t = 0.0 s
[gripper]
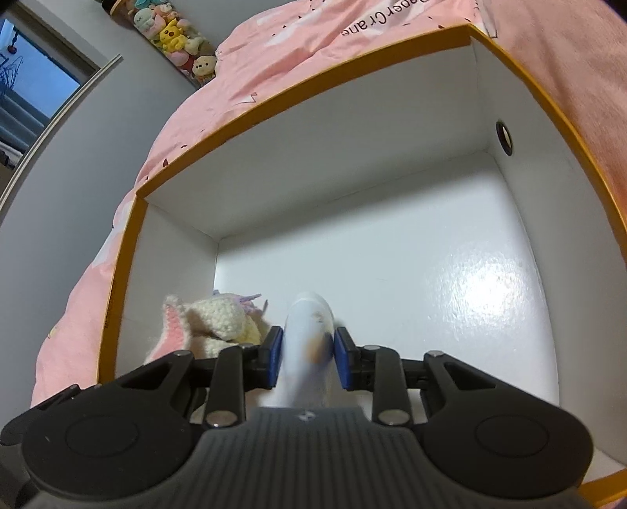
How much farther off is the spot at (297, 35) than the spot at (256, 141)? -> ~24.4 centimetres.
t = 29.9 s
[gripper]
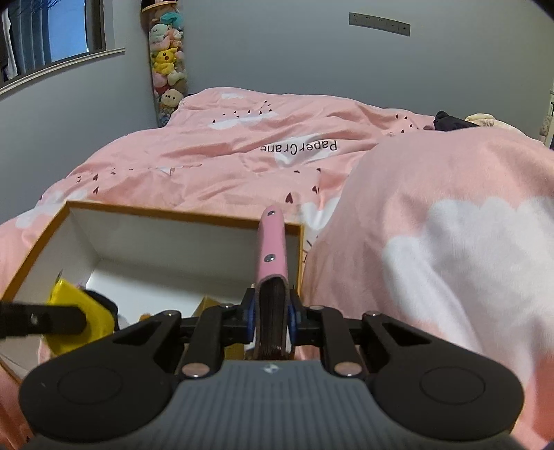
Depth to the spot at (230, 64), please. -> ~154.1 centimetres.
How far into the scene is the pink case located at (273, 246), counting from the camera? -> ~13.9 centimetres.
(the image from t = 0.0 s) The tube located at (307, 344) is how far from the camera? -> ~12.5 centimetres.
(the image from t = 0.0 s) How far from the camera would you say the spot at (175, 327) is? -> ~16.7 centimetres.
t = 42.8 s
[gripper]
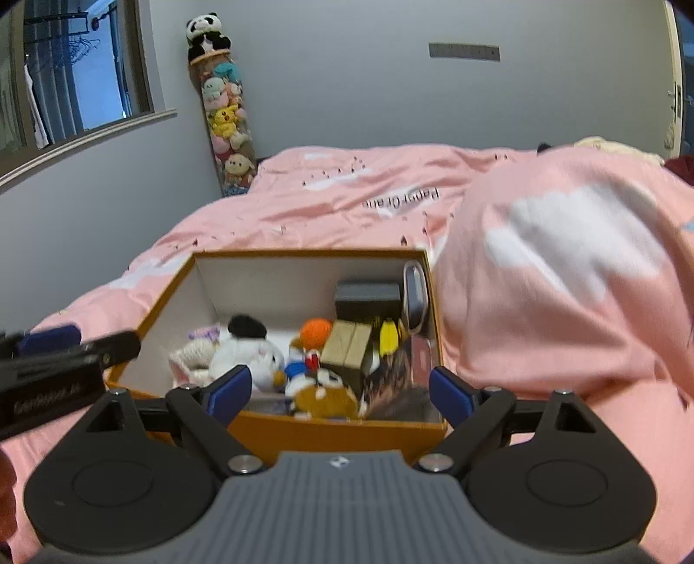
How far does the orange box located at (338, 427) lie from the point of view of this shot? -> ~19.7 centimetres.
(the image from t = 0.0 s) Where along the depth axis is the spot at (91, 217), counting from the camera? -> ~101.0 centimetres.
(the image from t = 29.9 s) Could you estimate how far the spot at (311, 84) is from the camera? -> ~155.5 centimetres.
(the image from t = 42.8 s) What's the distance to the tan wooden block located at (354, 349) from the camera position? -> ~32.3 centimetres.
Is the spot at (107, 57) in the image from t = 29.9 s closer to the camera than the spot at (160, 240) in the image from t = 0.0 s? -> No.
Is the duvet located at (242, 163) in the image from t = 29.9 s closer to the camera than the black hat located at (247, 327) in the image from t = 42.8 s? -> No.
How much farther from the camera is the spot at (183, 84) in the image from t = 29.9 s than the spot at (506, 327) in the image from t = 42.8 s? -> 138.4 centimetres.
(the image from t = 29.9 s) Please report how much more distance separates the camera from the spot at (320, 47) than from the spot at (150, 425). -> ~134.0 centimetres.
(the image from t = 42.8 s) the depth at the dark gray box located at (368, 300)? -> ~35.6 centimetres.
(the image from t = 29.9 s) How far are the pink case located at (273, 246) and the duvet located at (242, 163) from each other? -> ~43.1 centimetres.
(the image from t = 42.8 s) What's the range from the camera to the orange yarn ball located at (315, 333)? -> ~35.9 centimetres.
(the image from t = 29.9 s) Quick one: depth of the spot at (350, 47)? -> ~133.0 centimetres.
